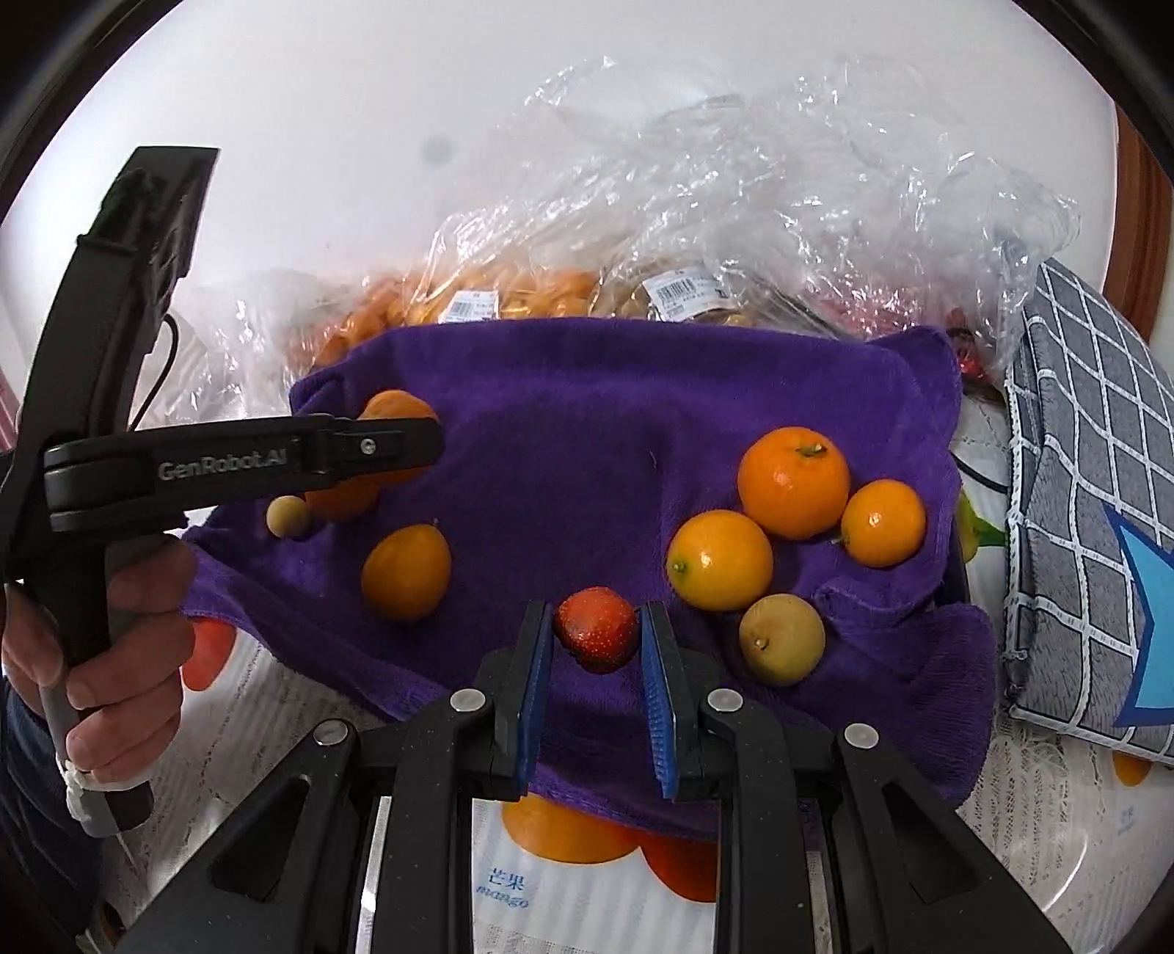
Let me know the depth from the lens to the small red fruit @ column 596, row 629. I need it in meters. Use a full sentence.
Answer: Along the camera's viewing axis, the small red fruit @ column 596, row 629 is 0.110 m out.
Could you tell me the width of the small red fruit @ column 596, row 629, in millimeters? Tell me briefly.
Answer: The small red fruit @ column 596, row 629 measures 23 mm across.
